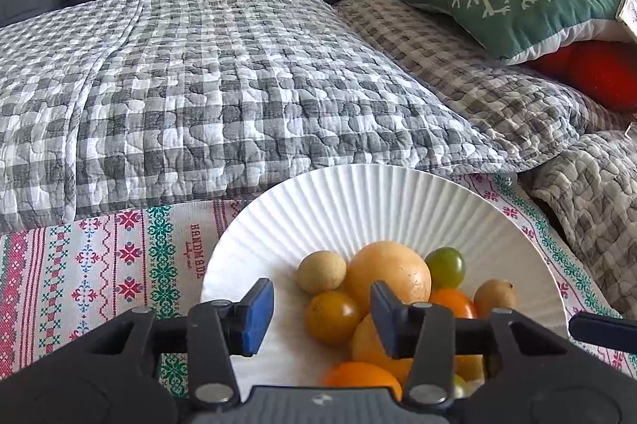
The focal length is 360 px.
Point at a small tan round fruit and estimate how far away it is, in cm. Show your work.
Position in the image: (323, 270)
Opposite edges: (295, 278), (345, 265)
Size in the image = sqrt((345 - 295)^2 + (278 - 265)^2) = 52 px
Physical size: about 2.9 cm
Distance = focal length * physical size / size in the image = 360 * 2.9 / 52 = 20.1 cm
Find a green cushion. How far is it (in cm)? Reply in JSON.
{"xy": [528, 3], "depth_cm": 34.8}
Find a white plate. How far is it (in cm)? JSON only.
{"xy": [342, 209], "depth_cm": 24.1}
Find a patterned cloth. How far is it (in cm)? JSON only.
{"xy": [20, 294], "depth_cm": 17.9}
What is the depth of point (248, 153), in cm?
26.0
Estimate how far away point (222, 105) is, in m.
0.27
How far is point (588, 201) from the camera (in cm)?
27.8
